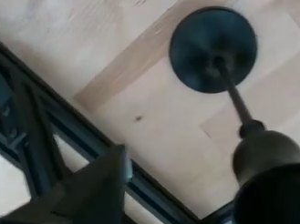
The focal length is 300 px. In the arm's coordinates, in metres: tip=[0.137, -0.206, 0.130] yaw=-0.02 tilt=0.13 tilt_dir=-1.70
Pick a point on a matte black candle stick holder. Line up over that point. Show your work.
Matte black candle stick holder: pixel (213, 36)
Spot straight below the gripper: (172, 47)
Gap right in the picture ≈ 0.030 m
Gap up in the picture ≈ 0.009 m
Picture right, in the arm's axes = (cos(yaw), sin(yaw)) = (cos(-0.02), sin(-0.02)) = (1.000, -0.020)
Picture up, in the arm's axes = (-sin(yaw), cos(yaw)) = (0.020, 1.000)
Move = gap right × picture right + gap up × picture up = 0.030 × (1.000, -0.020) + 0.009 × (0.020, 1.000) = (0.030, 0.008) m
Goal = tip + move = (0.137, -0.206) + (0.030, 0.008) = (0.167, -0.198) m
Distance to move = √(0.030² + 0.008²) = 0.031 m
Lined up already (within 0.02 m)? 0.031 ≥ 0.02, so no
